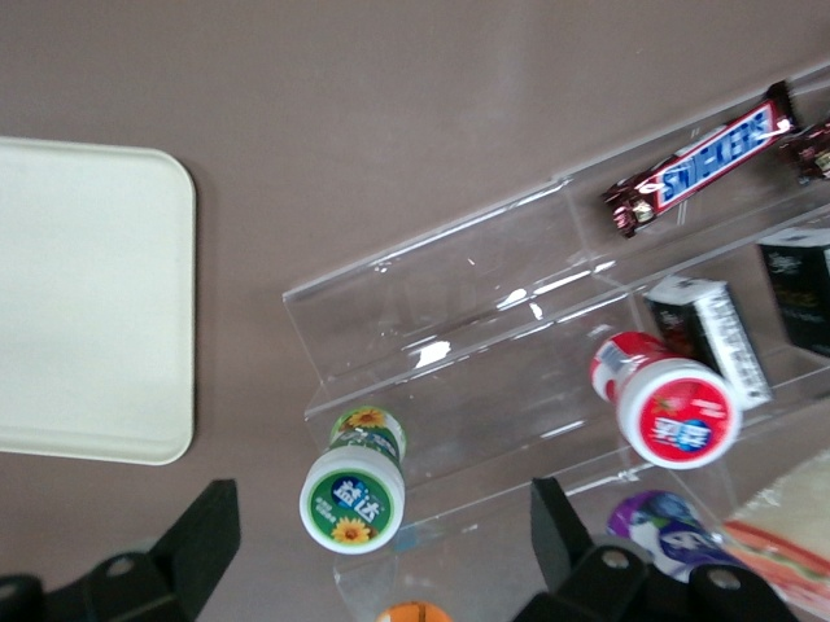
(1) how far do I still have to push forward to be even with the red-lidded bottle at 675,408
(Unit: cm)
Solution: 9.2 cm.
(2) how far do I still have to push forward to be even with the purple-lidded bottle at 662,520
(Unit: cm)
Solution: 8.8 cm.
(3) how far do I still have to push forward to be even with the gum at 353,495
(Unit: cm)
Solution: 9.8 cm.
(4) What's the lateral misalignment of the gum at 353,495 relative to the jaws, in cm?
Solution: Left 2.6 cm.
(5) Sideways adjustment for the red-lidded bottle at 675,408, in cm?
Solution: Right 13.5 cm.
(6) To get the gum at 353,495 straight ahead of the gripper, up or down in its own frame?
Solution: Down.
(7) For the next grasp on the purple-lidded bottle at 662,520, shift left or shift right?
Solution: Right.
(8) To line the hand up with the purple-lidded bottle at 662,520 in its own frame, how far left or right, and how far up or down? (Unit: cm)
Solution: Right 13.1 cm, down 6.4 cm.
